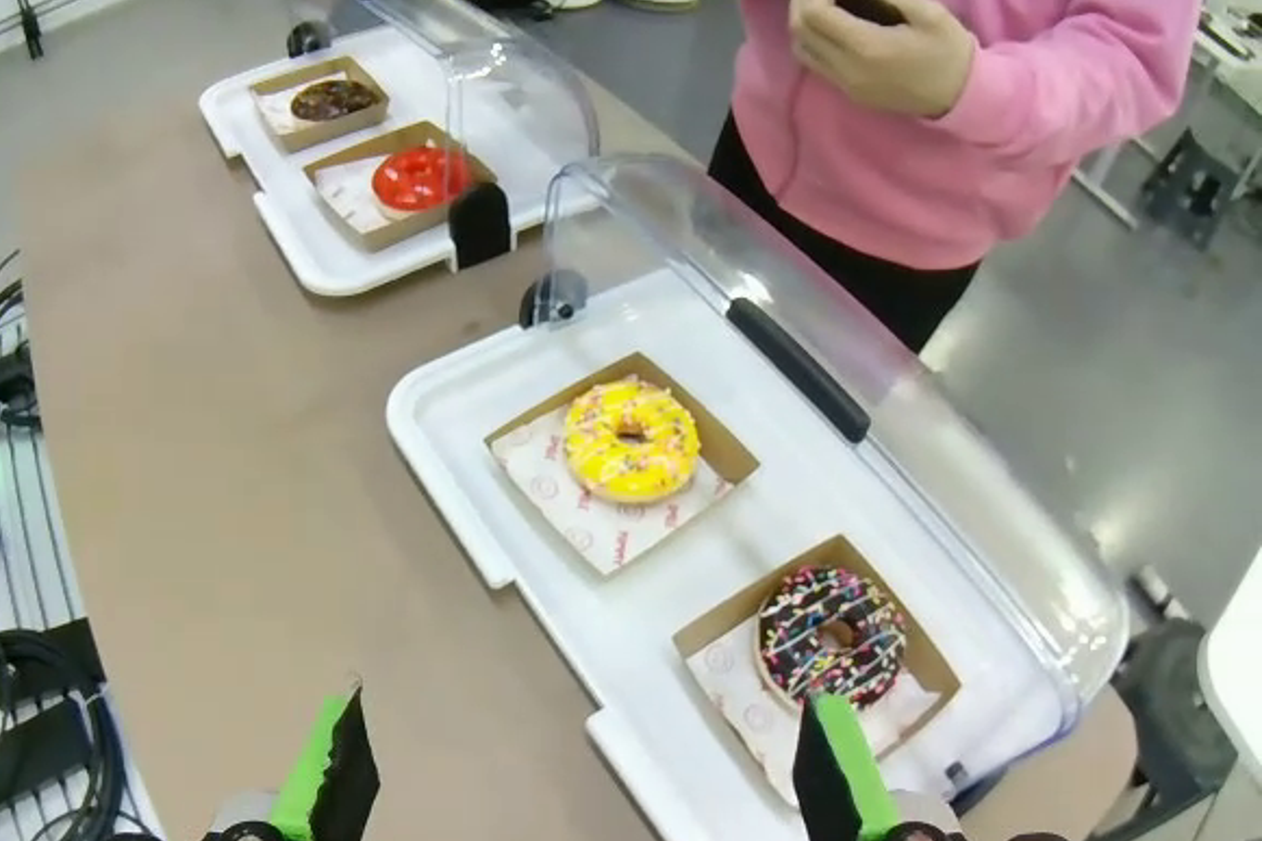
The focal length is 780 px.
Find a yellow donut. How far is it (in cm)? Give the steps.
Location: (633, 444)
Edges: (565, 440), (698, 440)
Size in the image = 698 − 565 = 133 px
Physical size ≈ 9.1 cm
Distance from the camera = focal length × physical size ÷ size in the image = 780 × 9.1 ÷ 133 = 53.4 cm
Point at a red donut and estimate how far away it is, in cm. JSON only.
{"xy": [420, 179], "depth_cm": 67.4}
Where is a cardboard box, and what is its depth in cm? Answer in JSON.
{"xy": [303, 135], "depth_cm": 72.7}
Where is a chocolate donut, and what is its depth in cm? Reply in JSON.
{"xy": [835, 635], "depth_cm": 45.4}
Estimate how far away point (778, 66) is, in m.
0.689
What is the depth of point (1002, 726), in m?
0.437
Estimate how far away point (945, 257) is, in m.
0.761
